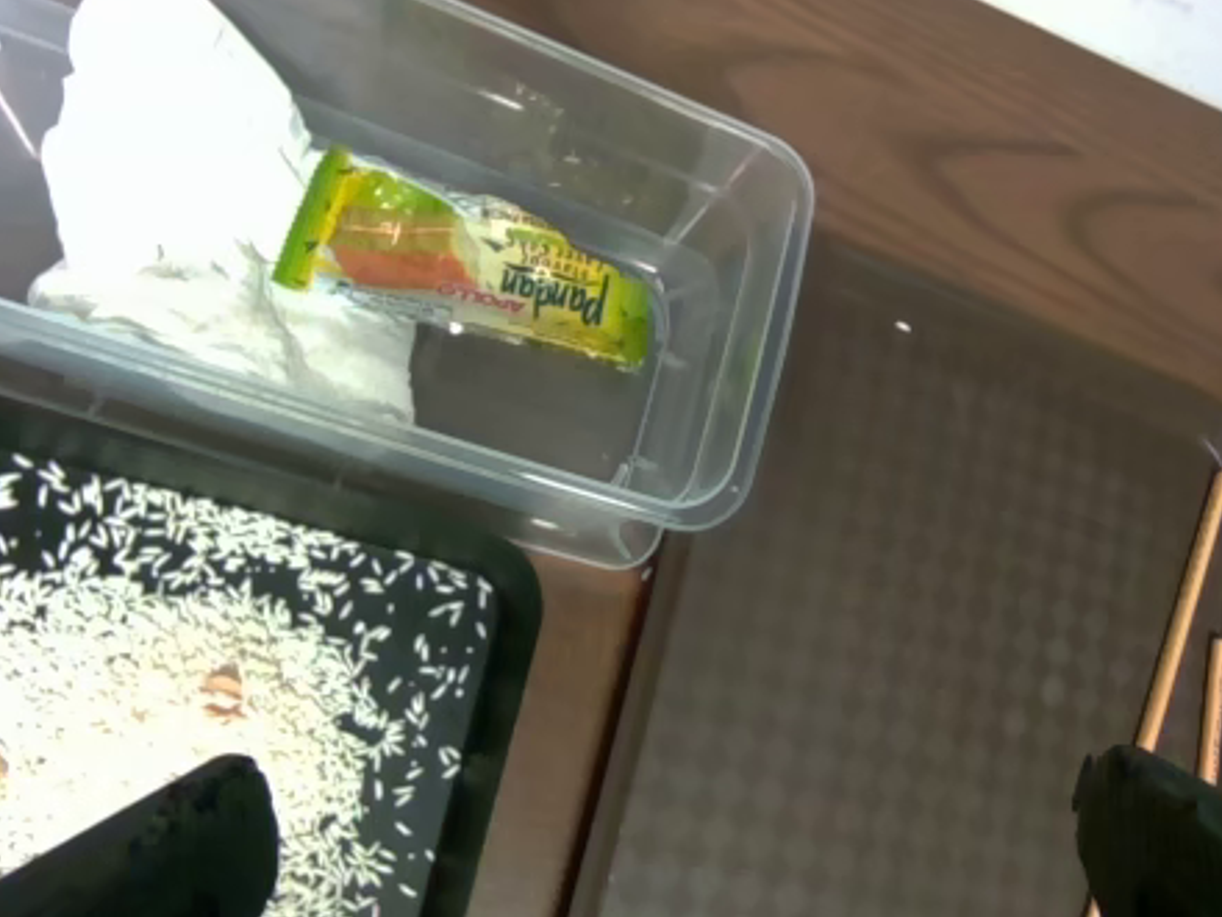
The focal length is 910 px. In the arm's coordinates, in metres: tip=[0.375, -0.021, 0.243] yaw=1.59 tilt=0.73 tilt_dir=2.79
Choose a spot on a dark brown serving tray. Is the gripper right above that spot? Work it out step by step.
Dark brown serving tray: pixel (901, 640)
Where the gripper would land: (447, 712)
Gap right in the picture ≈ 0.187 m
Gap up in the picture ≈ 0.030 m
Picture right, in the arm's axes = (cos(yaw), sin(yaw)) = (cos(1.59), sin(1.59)) = (-0.019, 1.000)
Picture up, in the arm's axes = (-sin(yaw), cos(yaw)) = (-1.000, -0.019)
Move = gap right · picture right + gap up · picture up = 0.187 · (-0.019, 1.000) + 0.030 · (-1.000, -0.019) = (-0.034, 0.186) m
Target = tip + move = (0.375, -0.021) + (-0.034, 0.186) = (0.341, 0.165) m
Length of the move = √((-0.034)² + 0.186²) = 0.189 m
Lined up (within 0.02 m)? 0.189 ≥ 0.02, so no
